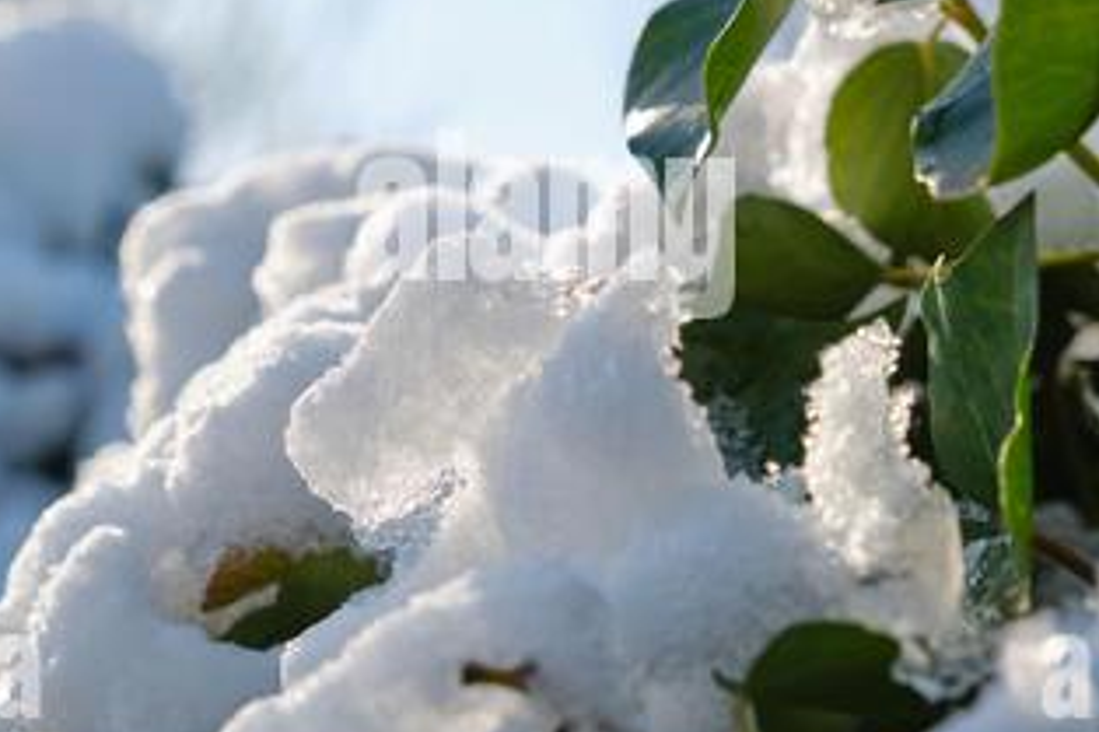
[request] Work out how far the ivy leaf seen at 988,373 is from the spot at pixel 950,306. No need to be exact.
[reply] 14 mm.
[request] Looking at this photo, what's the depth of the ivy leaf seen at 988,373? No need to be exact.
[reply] 514 mm.
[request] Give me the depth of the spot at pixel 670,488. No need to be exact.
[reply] 491 mm.
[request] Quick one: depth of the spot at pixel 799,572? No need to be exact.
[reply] 480 mm.
